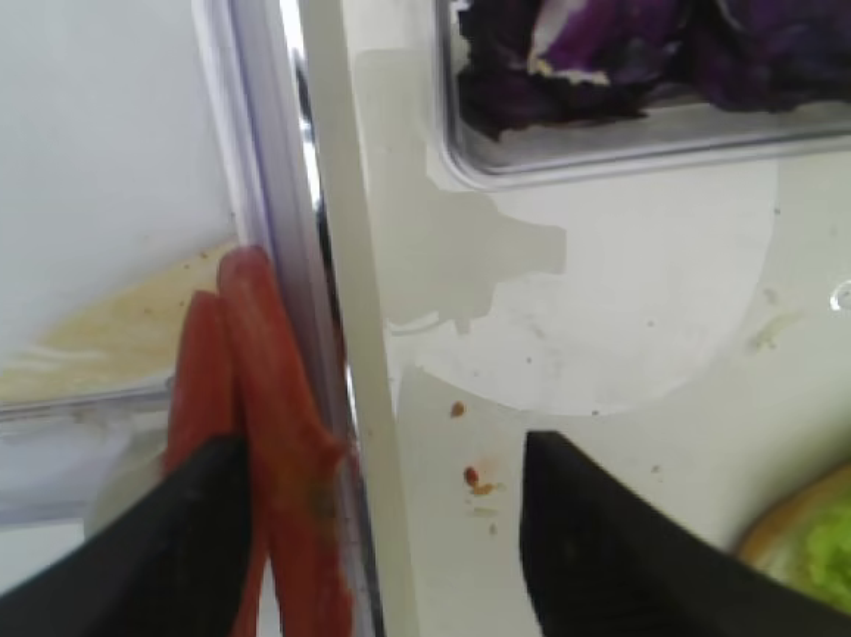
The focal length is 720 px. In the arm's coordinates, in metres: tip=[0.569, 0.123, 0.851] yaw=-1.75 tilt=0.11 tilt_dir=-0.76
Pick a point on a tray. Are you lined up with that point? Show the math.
Tray: at (571, 337)
Spot straight below the gripper: (367, 358)
Gap right in the picture: about 0.052 m
Gap up in the picture: about 0.005 m
Picture right, in the arm's axes = (cos(yaw), sin(yaw)) = (cos(-1.75), sin(-1.75)) = (-0.178, -0.984)
Picture up, in the arm's axes = (-sin(yaw), cos(yaw)) = (0.984, -0.178)
Move = gap right * picture right + gap up * picture up = 0.052 * (-0.178, -0.984) + 0.005 * (0.984, -0.178) = (-0.004, -0.052) m
New position = tip + move = (0.569, 0.123) + (-0.004, -0.052) = (0.565, 0.071) m
Length of the move = sqrt((-0.004)^2 + (-0.052)^2) = 0.052 m
Lined up (within 0.02 m)? 0.052 >= 0.02, so no
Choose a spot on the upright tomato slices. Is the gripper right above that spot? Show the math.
Upright tomato slices: at (284, 486)
Spot straight below the gripper: (367, 358)
Gap right in the picture: about -0.018 m
Gap up in the picture: about -0.009 m
Picture right, in the arm's axes = (cos(yaw), sin(yaw)) = (cos(-1.75), sin(-1.75)) = (-0.178, -0.984)
Picture up, in the arm's axes = (-sin(yaw), cos(yaw)) = (0.984, -0.178)
Move = gap right * picture right + gap up * picture up = -0.018 * (-0.178, -0.984) + (-0.009) * (0.984, -0.178) = (-0.006, 0.019) m
New position = tip + move = (0.569, 0.123) + (-0.006, 0.019) = (0.563, 0.142) m
Length of the move = sqrt((-0.006)^2 + 0.019^2) = 0.01992 m
Lined up (within 0.02 m)? 0.01992 < 0.02, so yes
